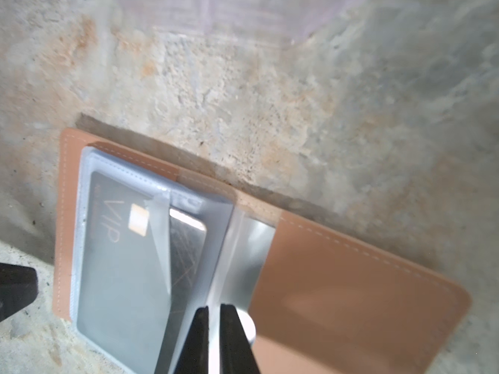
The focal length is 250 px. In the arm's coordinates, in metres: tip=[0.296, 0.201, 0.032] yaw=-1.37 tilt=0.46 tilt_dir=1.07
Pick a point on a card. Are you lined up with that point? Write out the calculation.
Card: pixel (116, 258)
Spot straight below the gripper: (224, 296)
Gap right in the picture ≈ -0.053 m
Gap up in the picture ≈ 0.009 m
Picture right, in the arm's axes = (cos(yaw), sin(yaw)) = (cos(-1.37), sin(-1.37)) = (0.199, -0.980)
Picture up, in the arm's axes = (-sin(yaw), cos(yaw)) = (0.980, 0.199)
Move = gap right × picture right + gap up × picture up = -0.053 × (0.199, -0.980) + 0.009 × (0.980, 0.199) = (-0.002, 0.054) m
New position = tip + move = (0.296, 0.201) + (-0.002, 0.054) = (0.294, 0.255) m
Length of the move = √((-0.002)² + 0.054²) = 0.054 m
Lined up (within 0.02 m)? 0.054 ≥ 0.02, so no
